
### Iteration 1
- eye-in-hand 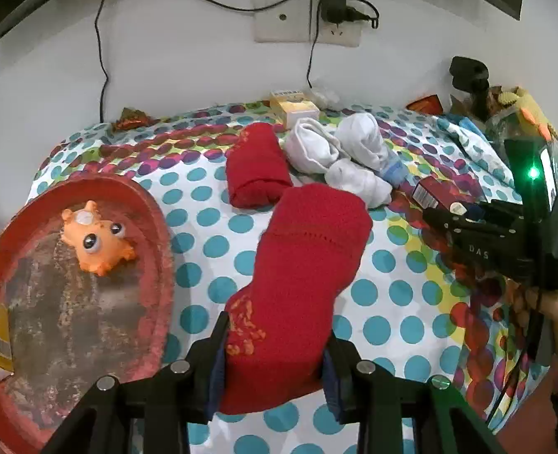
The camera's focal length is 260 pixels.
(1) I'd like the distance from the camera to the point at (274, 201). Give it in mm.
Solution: 241
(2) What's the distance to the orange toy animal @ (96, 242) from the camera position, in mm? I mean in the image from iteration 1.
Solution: 169
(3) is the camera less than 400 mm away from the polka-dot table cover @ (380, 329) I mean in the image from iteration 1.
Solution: yep

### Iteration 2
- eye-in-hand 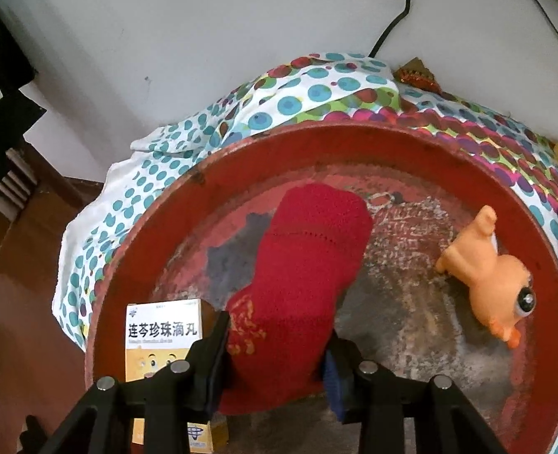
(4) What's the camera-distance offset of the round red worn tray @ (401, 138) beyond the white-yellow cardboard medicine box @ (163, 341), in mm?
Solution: 51
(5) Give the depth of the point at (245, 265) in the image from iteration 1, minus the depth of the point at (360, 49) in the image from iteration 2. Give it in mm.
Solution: -60
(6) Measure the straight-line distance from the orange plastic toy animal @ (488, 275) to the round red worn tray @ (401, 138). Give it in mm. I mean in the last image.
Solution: 112

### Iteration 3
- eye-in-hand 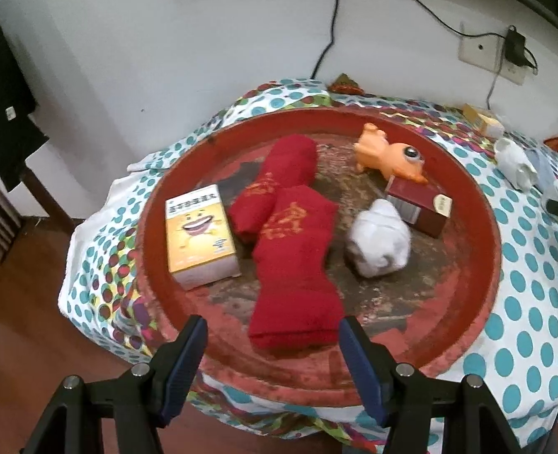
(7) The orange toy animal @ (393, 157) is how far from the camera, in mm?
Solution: 218
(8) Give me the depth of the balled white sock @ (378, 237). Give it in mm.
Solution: 166
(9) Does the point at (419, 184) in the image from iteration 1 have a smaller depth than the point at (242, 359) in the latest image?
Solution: nope

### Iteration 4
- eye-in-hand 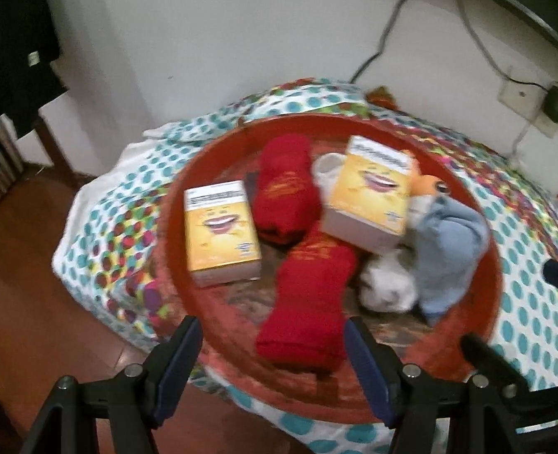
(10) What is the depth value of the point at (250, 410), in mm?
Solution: 149
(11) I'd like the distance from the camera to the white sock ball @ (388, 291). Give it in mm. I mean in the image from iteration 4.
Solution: 160
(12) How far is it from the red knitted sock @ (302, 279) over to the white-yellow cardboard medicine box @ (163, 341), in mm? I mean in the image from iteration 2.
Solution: 85
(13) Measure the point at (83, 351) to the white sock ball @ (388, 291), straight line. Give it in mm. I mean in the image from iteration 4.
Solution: 1054
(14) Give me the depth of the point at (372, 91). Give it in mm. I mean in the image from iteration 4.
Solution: 417
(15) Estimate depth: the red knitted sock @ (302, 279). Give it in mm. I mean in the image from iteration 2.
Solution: 88
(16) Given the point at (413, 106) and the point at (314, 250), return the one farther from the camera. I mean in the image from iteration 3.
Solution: point at (413, 106)
